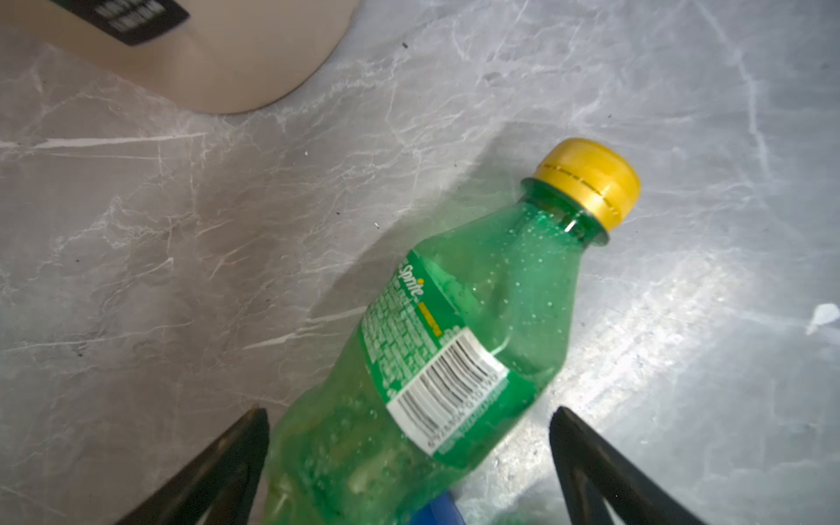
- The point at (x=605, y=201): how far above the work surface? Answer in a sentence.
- It's 46 millimetres up.
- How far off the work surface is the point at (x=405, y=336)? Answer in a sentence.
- Its height is 56 millimetres.
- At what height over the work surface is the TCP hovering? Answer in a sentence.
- The drop is 47 millimetres.
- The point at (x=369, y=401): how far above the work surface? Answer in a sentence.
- It's 59 millimetres up.
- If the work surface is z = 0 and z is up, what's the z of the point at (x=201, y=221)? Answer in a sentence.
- It's 0 millimetres up.
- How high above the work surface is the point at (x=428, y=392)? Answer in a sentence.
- It's 63 millimetres up.
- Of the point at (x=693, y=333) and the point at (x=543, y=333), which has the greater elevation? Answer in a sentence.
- The point at (x=543, y=333) is higher.
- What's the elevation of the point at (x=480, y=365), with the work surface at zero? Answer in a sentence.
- Its height is 63 millimetres.
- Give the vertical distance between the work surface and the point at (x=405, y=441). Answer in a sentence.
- It's 62 millimetres up.
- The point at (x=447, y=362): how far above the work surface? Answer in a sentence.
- Its height is 63 millimetres.
